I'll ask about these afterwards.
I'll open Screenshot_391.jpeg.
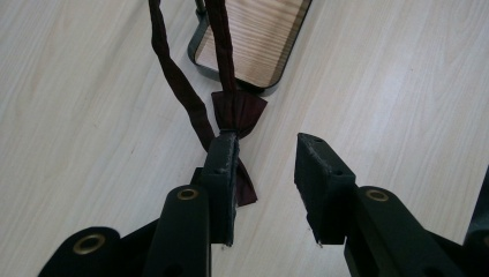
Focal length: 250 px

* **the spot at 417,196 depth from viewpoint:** 25 centimetres.
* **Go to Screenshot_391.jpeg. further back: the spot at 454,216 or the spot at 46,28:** The spot at 46,28.
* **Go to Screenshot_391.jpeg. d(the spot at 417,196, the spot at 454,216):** 4 centimetres.
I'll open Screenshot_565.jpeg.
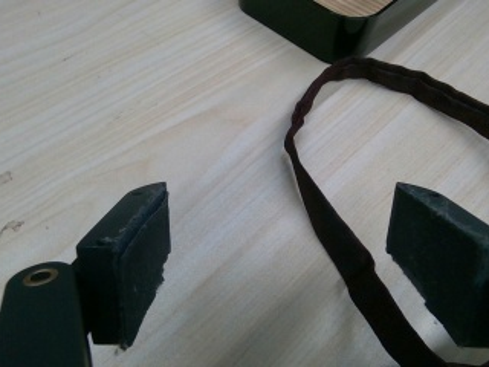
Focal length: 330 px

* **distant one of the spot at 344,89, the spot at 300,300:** The spot at 344,89.
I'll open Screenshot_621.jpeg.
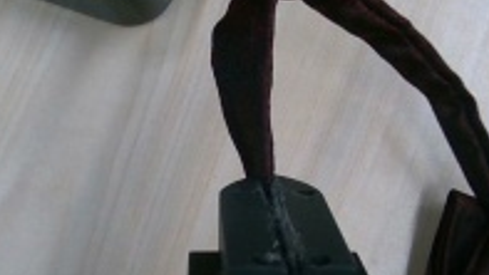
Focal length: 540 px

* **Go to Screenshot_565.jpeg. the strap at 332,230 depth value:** 14 centimetres.
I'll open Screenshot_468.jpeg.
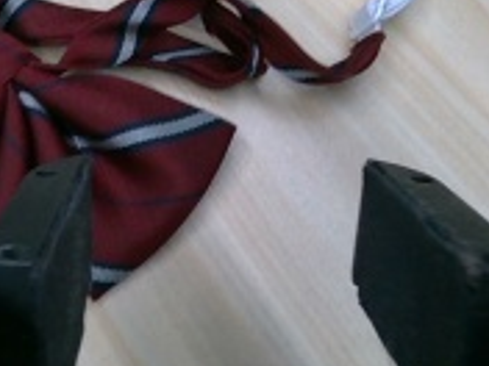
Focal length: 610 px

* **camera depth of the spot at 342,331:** 16 centimetres.
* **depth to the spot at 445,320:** 8 centimetres.
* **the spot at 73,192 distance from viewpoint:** 9 centimetres.
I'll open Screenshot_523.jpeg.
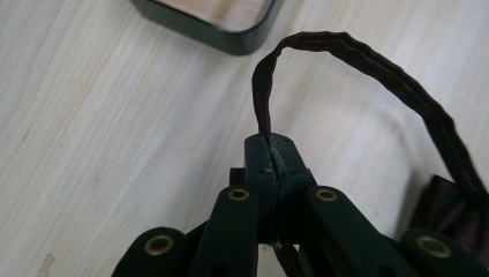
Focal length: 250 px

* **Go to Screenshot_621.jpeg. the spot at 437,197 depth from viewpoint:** 21 centimetres.
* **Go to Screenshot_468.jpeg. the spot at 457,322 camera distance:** 8 centimetres.
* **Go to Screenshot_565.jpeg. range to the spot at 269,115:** 17 centimetres.
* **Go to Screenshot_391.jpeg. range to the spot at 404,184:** 25 centimetres.
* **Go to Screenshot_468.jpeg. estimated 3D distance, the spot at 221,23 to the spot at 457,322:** 11 centimetres.
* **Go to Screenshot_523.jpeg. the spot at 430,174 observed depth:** 15 centimetres.
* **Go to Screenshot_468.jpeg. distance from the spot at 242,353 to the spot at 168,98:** 7 centimetres.
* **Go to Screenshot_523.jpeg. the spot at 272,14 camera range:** 15 centimetres.
